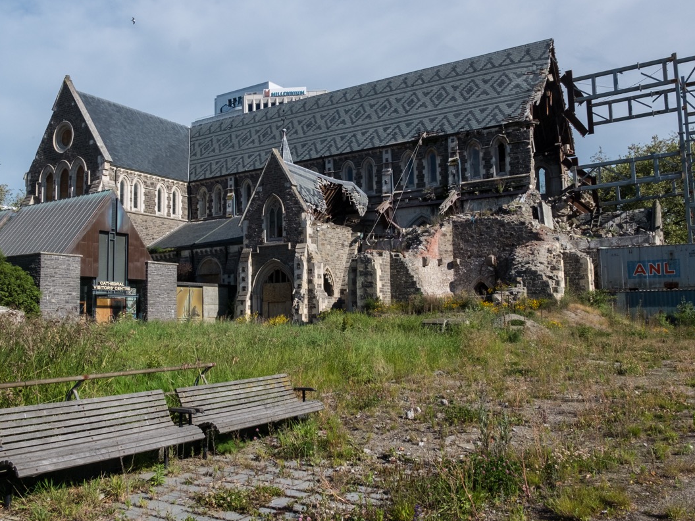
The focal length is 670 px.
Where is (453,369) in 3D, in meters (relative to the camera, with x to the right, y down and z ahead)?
(1.93, 1.98, 12.32)

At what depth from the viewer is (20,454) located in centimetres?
518

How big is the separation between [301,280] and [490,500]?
21.1m

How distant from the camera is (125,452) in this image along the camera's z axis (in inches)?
228

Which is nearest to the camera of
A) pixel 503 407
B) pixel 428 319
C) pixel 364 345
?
pixel 503 407

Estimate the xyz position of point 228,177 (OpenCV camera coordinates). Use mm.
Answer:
(-6789, -4694, 37755)

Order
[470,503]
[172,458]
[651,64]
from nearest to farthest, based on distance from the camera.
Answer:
[470,503] → [172,458] → [651,64]

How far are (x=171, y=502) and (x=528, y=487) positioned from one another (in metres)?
2.93

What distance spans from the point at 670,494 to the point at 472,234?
2217cm

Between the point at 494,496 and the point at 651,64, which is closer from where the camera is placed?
the point at 494,496

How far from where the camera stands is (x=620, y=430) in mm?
7502

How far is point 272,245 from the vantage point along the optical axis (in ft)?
91.1

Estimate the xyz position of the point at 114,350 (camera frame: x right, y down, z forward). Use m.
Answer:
(-3.28, 1.26, 9.32)

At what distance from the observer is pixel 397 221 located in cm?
3244

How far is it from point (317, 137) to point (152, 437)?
104ft

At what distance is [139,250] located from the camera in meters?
25.6

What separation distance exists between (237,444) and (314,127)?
31.9 m

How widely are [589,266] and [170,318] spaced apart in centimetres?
1556

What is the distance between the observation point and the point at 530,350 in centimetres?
1441

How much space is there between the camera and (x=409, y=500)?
5.09 meters

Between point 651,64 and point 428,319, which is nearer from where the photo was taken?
point 428,319

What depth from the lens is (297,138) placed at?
124 feet

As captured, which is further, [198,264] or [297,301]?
[198,264]
